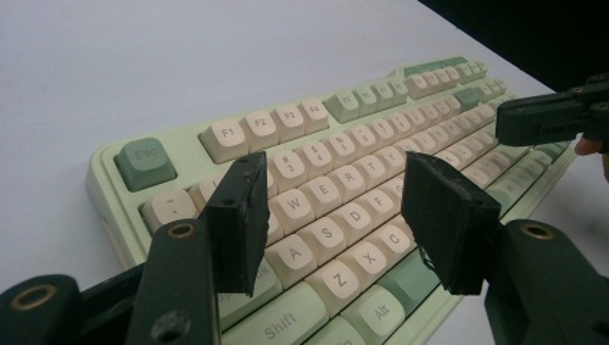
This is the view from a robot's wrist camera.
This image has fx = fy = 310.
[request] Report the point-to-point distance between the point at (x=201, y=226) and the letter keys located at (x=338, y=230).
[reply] Around 7.9 centimetres.
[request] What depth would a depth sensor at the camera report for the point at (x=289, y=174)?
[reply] Somewhere near 14.8 centimetres.
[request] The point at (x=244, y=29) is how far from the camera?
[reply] 29.9 centimetres or so.
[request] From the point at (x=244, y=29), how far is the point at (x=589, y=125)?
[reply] That's roughly 27.6 centimetres.
